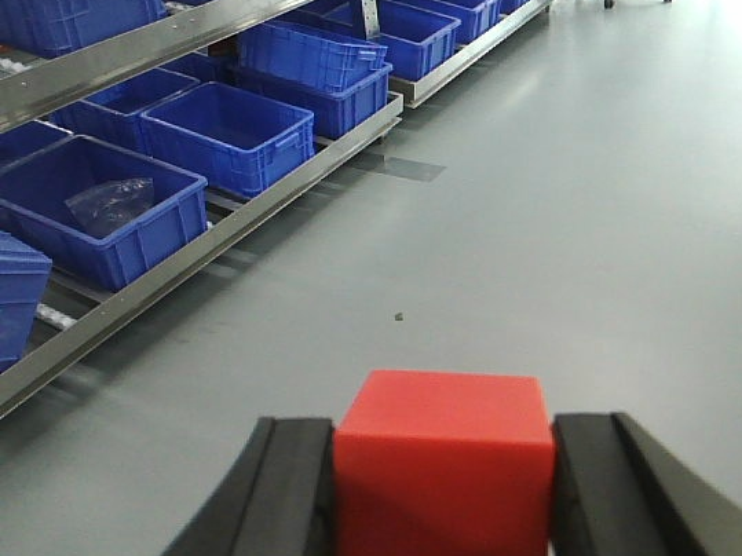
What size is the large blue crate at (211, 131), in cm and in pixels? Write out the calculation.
Real size ≈ 47.3 cm
Endpoints: (148, 111), (302, 162)
Size in the image = √((302 - 148)² + (162 - 111)²) = 162 px
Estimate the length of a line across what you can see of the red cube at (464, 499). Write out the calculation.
Real size ≈ 3.3 cm
Endpoints: (337, 499), (549, 499)
Size in the image = 549 - 337 = 212 px
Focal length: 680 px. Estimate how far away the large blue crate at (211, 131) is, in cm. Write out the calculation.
Distance from the camera = focal length × real size / size in the image = 680 × 47.3 / 162 = 198.5 cm
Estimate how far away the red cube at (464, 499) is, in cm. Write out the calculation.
Distance from the camera = focal length × real size / size in the image = 680 × 3.3 / 212 = 10.6 cm
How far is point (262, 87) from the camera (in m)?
2.310
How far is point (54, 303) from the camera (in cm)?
169.9
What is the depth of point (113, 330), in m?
1.671
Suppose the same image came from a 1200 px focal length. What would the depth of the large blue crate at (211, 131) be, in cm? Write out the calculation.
Distance from the camera = focal length × real size / size in the image = 1200 × 47.3 / 162 = 350.4 cm
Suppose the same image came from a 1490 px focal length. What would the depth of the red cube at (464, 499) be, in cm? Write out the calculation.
Distance from the camera = focal length × real size / size in the image = 1490 × 3.3 / 212 = 23.2 cm
